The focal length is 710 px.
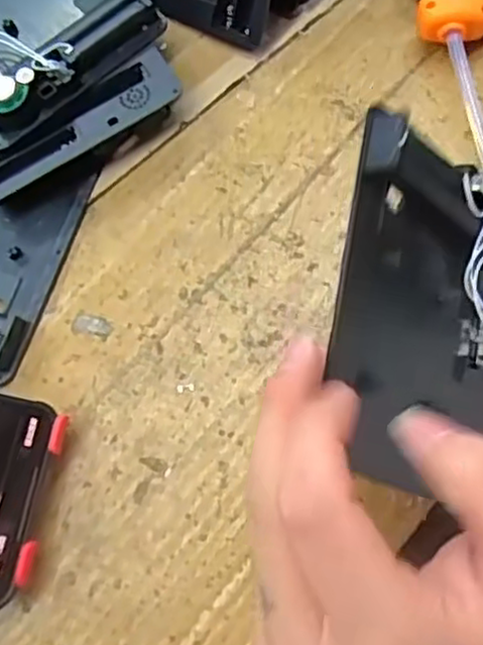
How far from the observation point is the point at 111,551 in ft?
1.052

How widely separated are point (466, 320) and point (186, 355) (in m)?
0.126

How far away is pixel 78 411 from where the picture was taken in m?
0.337

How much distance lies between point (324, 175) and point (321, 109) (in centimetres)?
3.8

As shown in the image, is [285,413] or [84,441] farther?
[84,441]

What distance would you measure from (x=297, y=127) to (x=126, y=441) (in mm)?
172

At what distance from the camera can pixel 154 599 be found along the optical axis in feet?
1.031

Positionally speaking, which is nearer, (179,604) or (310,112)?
(179,604)

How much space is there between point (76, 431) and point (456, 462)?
0.614ft

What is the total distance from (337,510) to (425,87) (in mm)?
249

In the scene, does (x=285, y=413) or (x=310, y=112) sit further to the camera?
(x=310, y=112)

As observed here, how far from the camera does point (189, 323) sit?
1.116 ft

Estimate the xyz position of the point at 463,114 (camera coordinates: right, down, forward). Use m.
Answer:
(0.113, -0.105, 0.347)

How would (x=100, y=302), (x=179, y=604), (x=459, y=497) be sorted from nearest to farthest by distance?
(x=459, y=497) → (x=179, y=604) → (x=100, y=302)

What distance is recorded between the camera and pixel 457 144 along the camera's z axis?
348mm

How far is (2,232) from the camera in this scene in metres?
0.358

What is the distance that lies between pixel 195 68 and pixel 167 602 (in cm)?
25.6

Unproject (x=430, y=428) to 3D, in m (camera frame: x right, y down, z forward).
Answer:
(0.056, 0.030, 0.216)

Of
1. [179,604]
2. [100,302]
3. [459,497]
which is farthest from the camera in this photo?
[100,302]

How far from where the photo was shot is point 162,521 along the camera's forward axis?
32.1 cm

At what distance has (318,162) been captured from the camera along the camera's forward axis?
35.2 cm

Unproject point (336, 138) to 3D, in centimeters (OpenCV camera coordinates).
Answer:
(4.9, -9.4, 35.3)

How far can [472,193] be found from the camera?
11.23 inches
